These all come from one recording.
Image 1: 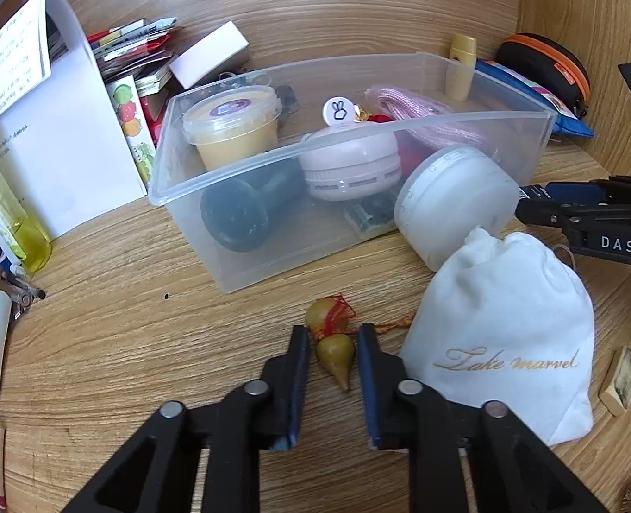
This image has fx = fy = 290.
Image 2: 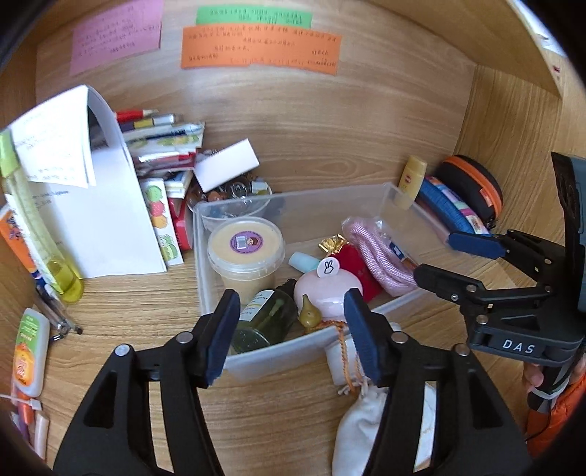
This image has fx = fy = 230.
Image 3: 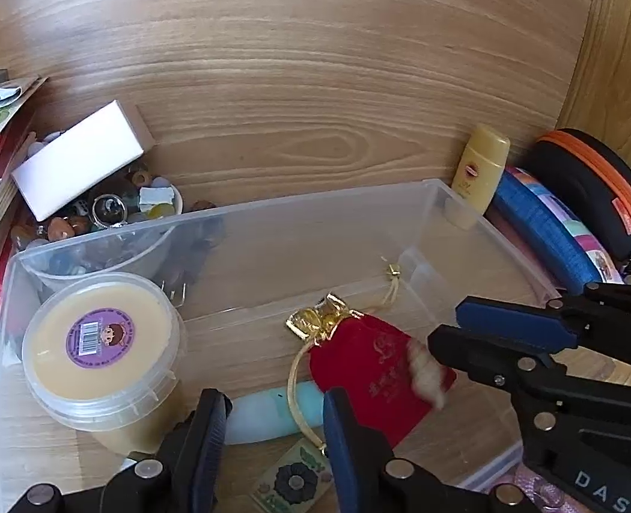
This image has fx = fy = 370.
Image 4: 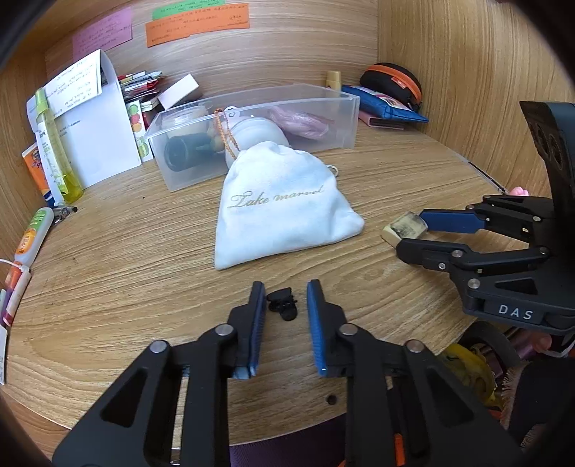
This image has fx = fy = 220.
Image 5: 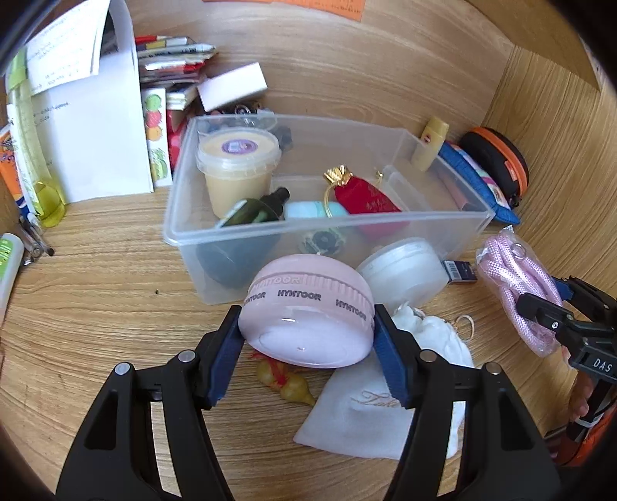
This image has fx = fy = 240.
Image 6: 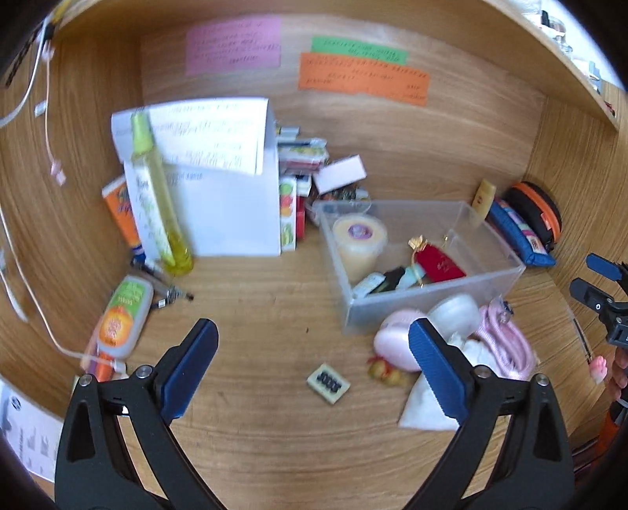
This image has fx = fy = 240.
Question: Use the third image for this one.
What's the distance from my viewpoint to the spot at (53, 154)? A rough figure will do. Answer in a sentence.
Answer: In camera coordinates, the spot at (53, 154) has a depth of 15 cm.

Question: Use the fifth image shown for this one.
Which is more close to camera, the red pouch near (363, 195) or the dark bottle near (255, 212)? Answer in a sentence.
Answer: Comparing the red pouch near (363, 195) and the dark bottle near (255, 212), the smaller distance from the camera belongs to the dark bottle.

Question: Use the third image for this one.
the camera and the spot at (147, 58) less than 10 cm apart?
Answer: No.

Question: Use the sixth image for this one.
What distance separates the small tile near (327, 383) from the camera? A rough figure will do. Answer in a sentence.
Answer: From where the picture was taken, the small tile near (327, 383) is about 19 cm away.

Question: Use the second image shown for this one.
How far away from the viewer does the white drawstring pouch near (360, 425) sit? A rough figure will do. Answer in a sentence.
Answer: The distance between the lens and the white drawstring pouch near (360, 425) is 10 cm.

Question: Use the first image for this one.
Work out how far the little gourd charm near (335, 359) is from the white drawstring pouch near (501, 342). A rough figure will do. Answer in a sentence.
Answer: A string stretched from the little gourd charm near (335, 359) to the white drawstring pouch near (501, 342) would measure 7 cm.

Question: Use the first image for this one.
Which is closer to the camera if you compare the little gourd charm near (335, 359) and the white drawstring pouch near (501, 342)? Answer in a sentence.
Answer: Comparing the little gourd charm near (335, 359) and the white drawstring pouch near (501, 342), the smaller distance from the camera belongs to the white drawstring pouch.

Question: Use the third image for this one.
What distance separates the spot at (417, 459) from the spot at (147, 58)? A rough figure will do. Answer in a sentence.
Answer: Measured in 3D, the distance from the spot at (417, 459) to the spot at (147, 58) is 28 cm.

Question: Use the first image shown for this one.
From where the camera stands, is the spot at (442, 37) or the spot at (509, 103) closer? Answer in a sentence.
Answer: The nearer to the camera, of the spot at (442, 37) and the spot at (509, 103), is the spot at (509, 103).

